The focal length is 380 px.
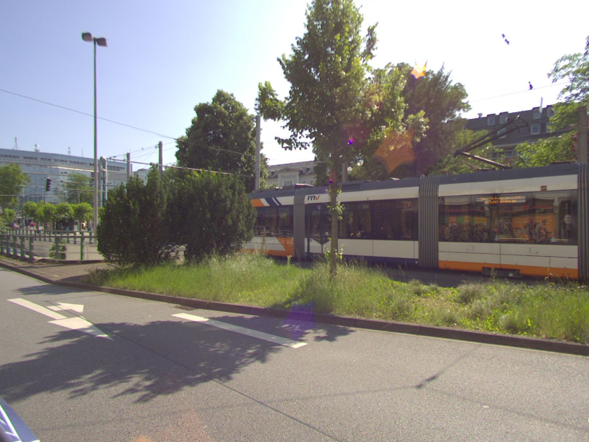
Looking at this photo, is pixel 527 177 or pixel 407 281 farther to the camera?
pixel 527 177

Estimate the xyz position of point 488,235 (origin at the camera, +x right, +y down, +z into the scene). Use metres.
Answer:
(6.59, 0.49, 12.81)

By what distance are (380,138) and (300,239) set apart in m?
8.75

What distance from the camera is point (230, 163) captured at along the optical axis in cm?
4100

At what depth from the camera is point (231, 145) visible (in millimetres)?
38719

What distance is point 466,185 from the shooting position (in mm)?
11919

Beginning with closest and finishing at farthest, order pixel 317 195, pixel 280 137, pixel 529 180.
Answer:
1. pixel 280 137
2. pixel 529 180
3. pixel 317 195

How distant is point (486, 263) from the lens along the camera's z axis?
452 inches

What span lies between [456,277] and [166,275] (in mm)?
8261

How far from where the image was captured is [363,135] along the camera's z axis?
26.8ft

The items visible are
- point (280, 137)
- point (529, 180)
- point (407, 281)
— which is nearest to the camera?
point (280, 137)

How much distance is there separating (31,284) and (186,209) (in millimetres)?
4591

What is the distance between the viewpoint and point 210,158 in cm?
3776

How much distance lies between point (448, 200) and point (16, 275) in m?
14.8

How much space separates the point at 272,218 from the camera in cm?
2133

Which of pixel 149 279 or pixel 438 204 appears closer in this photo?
pixel 149 279

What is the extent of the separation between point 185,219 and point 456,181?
864 centimetres

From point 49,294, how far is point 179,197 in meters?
4.51

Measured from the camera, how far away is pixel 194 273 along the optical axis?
910 cm

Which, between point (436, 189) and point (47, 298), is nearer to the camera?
point (47, 298)

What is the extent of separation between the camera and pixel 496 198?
11280 mm

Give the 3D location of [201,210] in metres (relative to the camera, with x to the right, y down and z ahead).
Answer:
(-2.99, -0.33, 12.29)

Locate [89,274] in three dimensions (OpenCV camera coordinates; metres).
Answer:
(-5.79, 1.46, 10.96)
